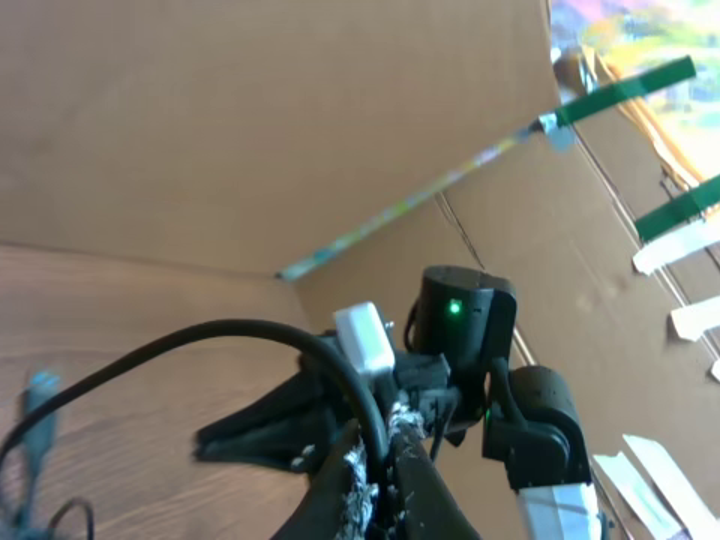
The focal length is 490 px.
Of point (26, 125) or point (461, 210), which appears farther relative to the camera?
point (461, 210)

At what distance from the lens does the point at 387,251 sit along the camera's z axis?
116.8cm

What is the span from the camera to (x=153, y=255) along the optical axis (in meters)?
0.86

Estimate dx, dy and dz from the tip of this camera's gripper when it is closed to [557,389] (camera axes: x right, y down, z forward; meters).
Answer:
(0.141, 0.054, 0.255)

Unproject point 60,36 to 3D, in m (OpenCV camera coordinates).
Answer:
(-0.267, -0.209, 0.447)

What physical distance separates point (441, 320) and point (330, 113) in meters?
0.46

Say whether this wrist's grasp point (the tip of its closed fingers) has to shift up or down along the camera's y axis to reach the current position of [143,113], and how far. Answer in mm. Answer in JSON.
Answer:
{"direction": "up", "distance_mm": 211}

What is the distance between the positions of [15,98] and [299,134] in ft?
1.12

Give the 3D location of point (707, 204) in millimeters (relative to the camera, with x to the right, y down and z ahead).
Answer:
(657, -124, 881)

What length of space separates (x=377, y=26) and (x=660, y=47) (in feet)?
2.31

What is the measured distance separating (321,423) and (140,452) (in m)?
0.49

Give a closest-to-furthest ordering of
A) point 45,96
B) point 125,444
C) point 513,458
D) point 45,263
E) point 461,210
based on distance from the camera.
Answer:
point 513,458, point 45,96, point 125,444, point 45,263, point 461,210

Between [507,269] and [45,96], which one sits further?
[507,269]

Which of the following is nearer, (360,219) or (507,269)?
(507,269)

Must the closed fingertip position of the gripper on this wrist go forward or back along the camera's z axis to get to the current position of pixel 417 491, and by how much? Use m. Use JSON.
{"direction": "back", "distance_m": 0.031}

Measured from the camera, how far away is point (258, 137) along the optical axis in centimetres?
68.9

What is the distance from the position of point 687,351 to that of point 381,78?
745 mm

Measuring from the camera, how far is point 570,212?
99.1cm

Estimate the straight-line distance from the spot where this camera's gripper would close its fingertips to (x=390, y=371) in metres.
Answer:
0.16

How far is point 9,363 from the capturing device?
58.5 cm

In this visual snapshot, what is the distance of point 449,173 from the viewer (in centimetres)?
108.7

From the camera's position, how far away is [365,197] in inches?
39.77

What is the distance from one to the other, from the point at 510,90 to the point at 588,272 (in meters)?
0.39

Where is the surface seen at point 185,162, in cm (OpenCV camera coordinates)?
(-23.5, -14.5, 67.2)

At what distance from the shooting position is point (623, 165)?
95.4 centimetres

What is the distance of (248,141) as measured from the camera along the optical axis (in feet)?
2.25

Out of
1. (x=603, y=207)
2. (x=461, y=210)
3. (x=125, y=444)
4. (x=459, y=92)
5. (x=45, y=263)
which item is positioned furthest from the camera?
(x=461, y=210)
